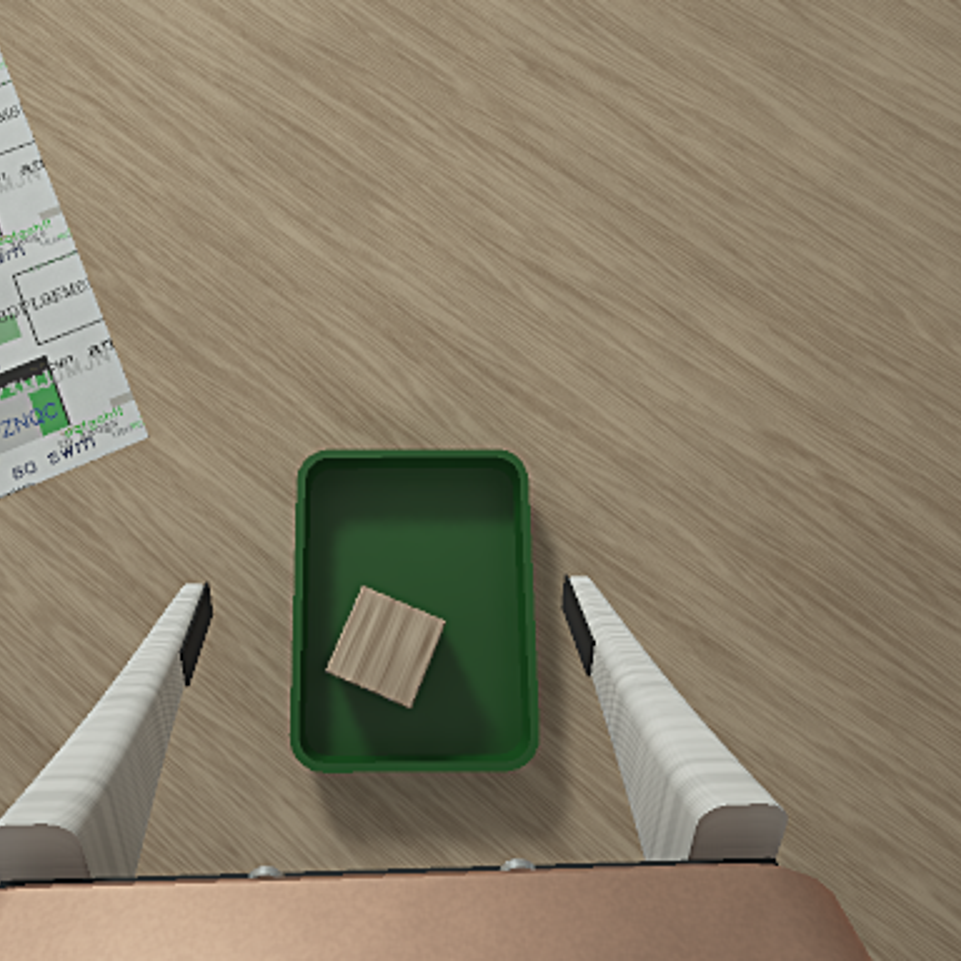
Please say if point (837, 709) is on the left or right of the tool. right
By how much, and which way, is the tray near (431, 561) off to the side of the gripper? 2.3 cm right
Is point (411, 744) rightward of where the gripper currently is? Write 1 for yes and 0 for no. 1
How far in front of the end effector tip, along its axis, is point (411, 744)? 11.5 cm
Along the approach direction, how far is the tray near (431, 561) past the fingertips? 17.1 cm
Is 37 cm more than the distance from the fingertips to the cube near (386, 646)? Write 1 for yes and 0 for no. 1
